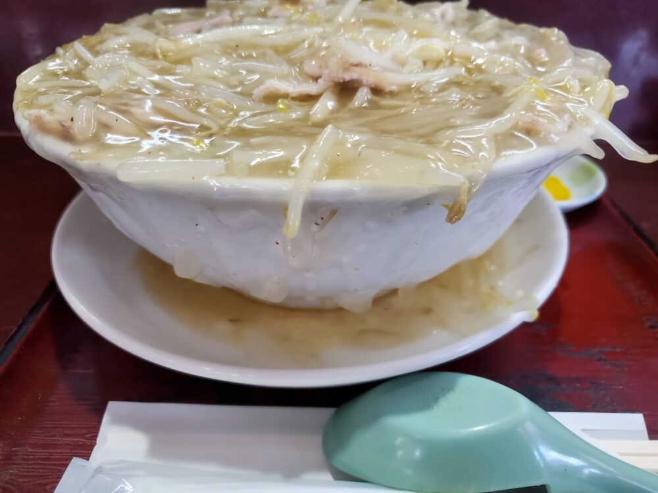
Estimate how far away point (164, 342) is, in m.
0.24
